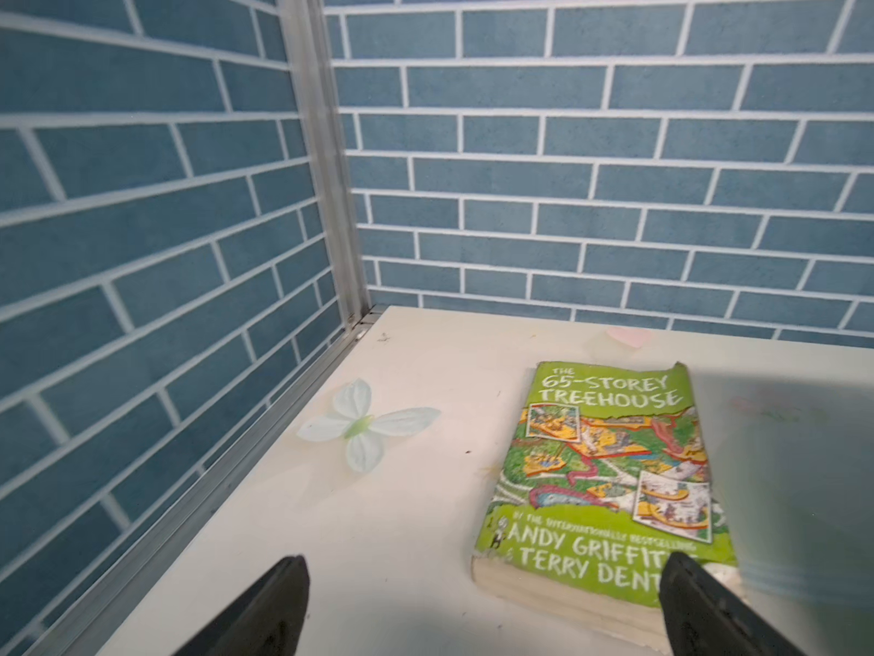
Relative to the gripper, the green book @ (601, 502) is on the right.
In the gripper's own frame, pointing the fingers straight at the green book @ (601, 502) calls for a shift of 0.07 m right and 0.08 m down.
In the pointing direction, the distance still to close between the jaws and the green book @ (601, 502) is 0.09 m.
